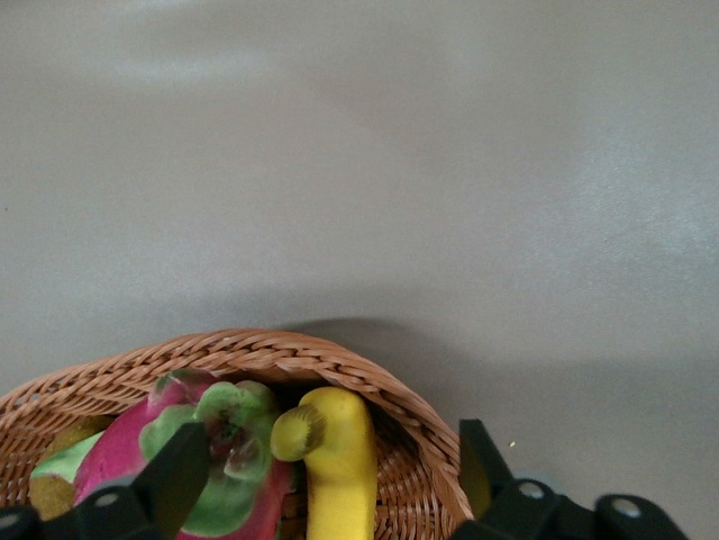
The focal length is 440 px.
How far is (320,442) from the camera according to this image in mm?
179

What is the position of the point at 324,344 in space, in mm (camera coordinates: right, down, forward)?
(-19, 36, 213)

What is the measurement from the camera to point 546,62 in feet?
0.830

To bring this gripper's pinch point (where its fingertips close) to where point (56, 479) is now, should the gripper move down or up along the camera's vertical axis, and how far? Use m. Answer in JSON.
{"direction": "down", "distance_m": 0.048}

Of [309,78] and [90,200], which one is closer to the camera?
[309,78]

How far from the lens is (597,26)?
0.248 m

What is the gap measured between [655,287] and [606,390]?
0.209ft

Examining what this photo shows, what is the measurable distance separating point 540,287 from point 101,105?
1.076 feet

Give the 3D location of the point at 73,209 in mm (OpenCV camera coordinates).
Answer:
(-213, -46, 319)

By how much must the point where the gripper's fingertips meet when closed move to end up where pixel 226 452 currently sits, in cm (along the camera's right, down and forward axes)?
(-4.6, 1.5, 1.6)

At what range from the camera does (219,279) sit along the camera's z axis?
0.295m

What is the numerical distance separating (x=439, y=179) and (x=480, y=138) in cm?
3.4

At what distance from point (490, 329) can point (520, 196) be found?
0.080m

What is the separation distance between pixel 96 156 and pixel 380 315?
23.8 centimetres

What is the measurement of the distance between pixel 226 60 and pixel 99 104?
0.341 ft

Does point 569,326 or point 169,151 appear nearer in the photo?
point 569,326

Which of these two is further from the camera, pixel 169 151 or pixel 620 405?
pixel 169 151

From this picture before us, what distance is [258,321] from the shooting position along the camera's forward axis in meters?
0.288

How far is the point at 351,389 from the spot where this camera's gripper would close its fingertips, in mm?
45

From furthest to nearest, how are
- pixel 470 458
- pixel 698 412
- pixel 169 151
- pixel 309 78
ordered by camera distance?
pixel 169 151
pixel 309 78
pixel 698 412
pixel 470 458

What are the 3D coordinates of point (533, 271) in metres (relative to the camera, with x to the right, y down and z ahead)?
(0.100, 0.000, 0.253)

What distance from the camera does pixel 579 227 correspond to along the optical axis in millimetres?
248

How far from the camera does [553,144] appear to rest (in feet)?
0.825

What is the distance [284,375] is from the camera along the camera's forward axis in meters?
0.222

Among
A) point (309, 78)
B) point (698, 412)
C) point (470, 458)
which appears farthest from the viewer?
point (309, 78)

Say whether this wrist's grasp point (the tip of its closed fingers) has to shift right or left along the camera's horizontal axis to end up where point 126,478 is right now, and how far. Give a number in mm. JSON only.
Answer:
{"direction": "left", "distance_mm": 75}

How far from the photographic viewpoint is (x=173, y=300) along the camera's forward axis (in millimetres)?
302
